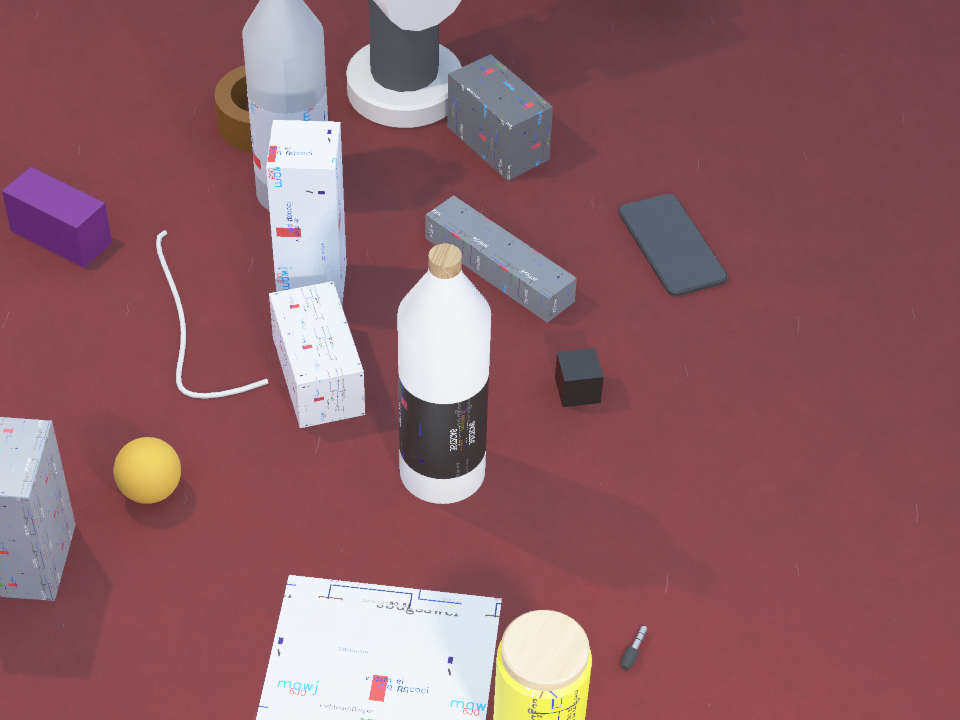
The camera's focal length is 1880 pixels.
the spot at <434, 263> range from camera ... 1.70 m
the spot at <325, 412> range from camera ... 1.96 m
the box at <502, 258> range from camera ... 2.09 m
